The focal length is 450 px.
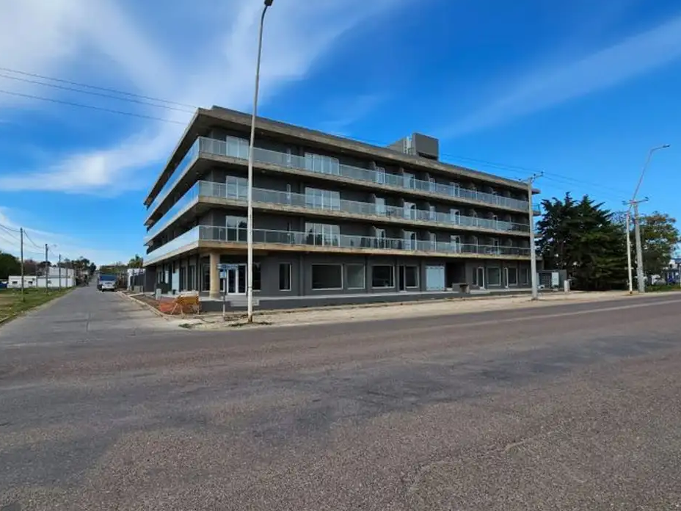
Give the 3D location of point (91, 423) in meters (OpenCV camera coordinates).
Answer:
(-2.94, 1.98, 5.24)

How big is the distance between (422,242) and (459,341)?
2831 centimetres

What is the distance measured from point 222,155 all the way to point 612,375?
2528 centimetres

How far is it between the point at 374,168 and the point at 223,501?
1381 inches

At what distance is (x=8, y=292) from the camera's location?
71826 millimetres

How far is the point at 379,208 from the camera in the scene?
120 feet

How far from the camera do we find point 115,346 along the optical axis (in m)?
12.2

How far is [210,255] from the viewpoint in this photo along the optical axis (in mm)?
28977

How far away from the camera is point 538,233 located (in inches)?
2237

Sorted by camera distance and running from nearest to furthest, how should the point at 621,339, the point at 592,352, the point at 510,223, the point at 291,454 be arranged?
the point at 291,454
the point at 592,352
the point at 621,339
the point at 510,223

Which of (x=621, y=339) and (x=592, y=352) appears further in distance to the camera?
(x=621, y=339)

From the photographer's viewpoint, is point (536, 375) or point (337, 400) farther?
point (536, 375)

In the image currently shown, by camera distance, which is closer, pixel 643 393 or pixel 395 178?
pixel 643 393

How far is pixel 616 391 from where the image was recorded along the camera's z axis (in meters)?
6.43

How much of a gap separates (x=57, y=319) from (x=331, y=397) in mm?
21717

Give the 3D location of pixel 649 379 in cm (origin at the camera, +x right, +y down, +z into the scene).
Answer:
(495, 198, 719)

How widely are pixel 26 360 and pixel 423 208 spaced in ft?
118

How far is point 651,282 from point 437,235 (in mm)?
43315

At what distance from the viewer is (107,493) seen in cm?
348

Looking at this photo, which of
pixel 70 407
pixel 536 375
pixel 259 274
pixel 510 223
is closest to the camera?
pixel 70 407

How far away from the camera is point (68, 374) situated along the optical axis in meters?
8.22

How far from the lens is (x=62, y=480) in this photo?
3.73 metres

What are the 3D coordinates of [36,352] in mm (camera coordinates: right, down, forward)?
(-7693, 2436, 11233)
